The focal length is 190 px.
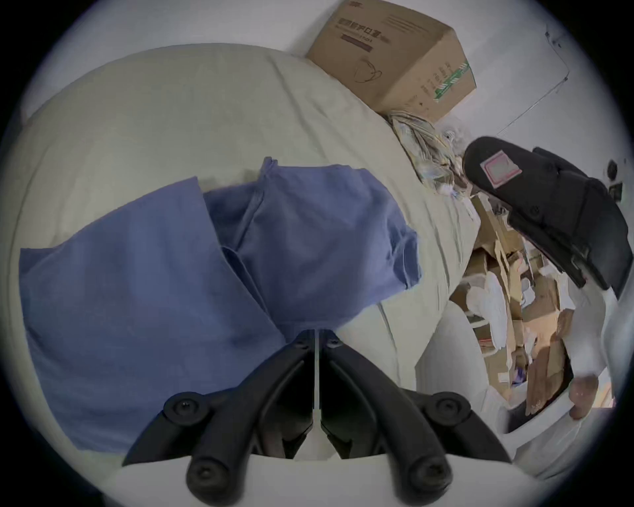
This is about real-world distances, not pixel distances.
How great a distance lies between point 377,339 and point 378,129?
526 millimetres

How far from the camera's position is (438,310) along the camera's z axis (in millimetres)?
248

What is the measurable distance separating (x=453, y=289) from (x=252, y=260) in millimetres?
361

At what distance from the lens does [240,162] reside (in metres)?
0.179

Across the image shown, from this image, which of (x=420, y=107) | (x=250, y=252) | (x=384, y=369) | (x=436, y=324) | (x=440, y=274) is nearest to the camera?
(x=250, y=252)

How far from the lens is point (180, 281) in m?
0.100

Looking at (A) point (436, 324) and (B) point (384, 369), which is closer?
(B) point (384, 369)

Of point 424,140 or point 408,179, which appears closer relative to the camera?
point 408,179

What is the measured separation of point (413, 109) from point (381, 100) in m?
0.214

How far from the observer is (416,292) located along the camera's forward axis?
23.5 cm

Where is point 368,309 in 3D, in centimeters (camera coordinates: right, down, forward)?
(5.3, 5.6, 18.3)

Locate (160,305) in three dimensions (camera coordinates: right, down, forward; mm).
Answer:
(-100, 32, 90)

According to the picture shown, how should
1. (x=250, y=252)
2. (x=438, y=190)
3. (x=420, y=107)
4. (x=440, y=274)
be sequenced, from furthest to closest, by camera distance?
(x=420, y=107) → (x=438, y=190) → (x=440, y=274) → (x=250, y=252)

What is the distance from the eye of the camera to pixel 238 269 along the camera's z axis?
0.125 m

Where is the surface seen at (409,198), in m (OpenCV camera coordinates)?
(0.184, -0.112, 0.335)

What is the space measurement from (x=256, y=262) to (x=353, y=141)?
0.318 meters

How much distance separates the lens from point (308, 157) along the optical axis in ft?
0.766

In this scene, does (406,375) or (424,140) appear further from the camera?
(424,140)

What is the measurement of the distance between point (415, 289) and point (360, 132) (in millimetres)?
353

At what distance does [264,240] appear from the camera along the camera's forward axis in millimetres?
140

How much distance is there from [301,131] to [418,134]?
0.489 meters

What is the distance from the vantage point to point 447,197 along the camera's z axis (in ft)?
1.657

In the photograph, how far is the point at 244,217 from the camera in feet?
0.463
